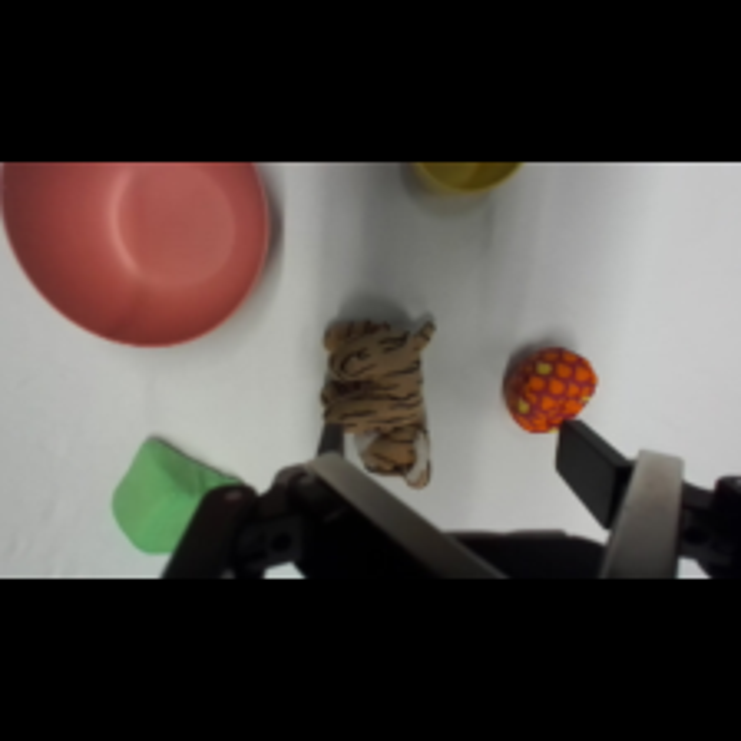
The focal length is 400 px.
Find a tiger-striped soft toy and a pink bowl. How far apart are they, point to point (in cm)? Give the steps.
Tiger-striped soft toy: at (375, 385), depth ≈ 29.1 cm
Pink bowl: at (133, 253), depth ≈ 31.7 cm
Gap in the image plane ≈ 21.8 cm
Depth gap = 31.7 − 29.1 = 2.6 cm
Total distance = √(gap in the image plane² + depth gap²) = √(21.8² + 2.6²) = 22.0 cm
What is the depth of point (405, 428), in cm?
31.4
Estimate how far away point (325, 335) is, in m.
0.328
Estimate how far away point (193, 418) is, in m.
0.353
